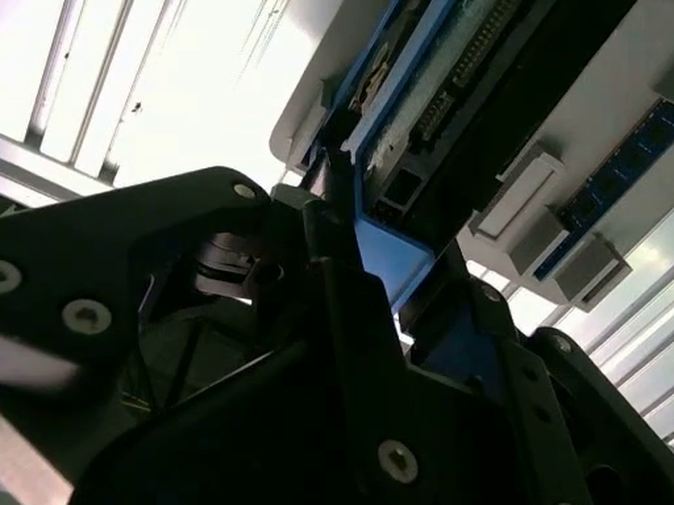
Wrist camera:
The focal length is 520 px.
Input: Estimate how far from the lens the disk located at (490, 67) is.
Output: 10.2 cm
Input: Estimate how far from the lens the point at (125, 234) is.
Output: 8.1 cm
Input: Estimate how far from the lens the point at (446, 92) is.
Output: 10.9 cm
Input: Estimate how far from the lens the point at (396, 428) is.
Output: 6.8 cm
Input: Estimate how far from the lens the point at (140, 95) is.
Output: 26.0 cm
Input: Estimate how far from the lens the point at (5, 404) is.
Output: 6.1 cm
